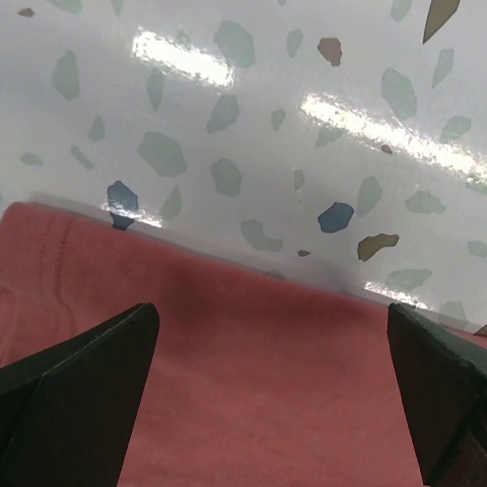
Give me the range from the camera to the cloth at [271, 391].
Depth: 18.8 centimetres.
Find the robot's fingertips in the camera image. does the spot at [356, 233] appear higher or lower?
In the camera image, the spot at [356, 233] appears higher than the robot's fingertips.
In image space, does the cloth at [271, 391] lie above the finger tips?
No.
